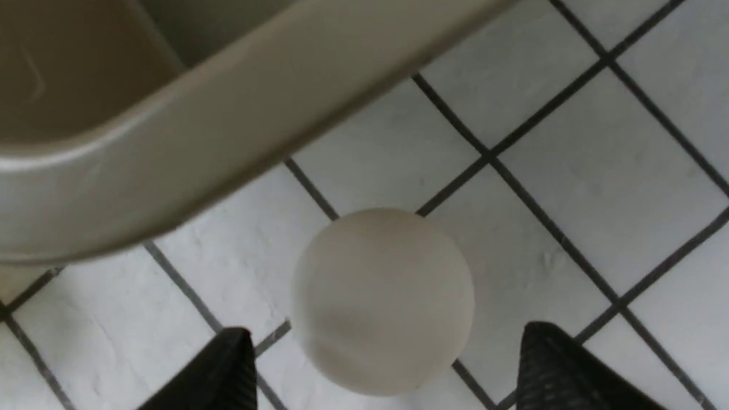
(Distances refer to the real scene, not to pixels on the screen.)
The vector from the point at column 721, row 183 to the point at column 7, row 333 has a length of 7.1 inches.
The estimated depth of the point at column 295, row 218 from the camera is 6.4 inches.
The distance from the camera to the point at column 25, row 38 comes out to 4.2 inches.
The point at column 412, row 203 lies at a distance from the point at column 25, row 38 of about 3.6 inches.
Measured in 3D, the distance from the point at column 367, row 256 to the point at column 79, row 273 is 2.8 inches.
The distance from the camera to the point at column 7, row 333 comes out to 6.4 inches.
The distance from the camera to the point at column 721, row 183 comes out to 6.4 inches.
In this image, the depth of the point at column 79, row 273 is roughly 6.4 inches.
